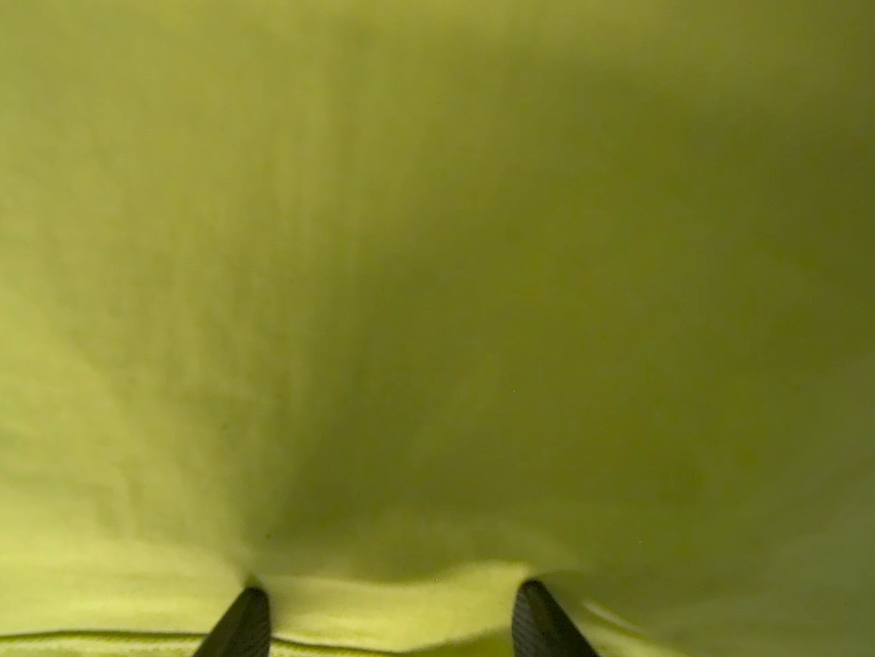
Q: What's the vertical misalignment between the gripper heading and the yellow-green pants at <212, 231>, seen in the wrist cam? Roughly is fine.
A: up 8 centimetres
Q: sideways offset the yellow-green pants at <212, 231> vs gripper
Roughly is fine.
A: left 2 centimetres
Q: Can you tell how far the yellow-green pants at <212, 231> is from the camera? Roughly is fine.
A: approximately 6 centimetres
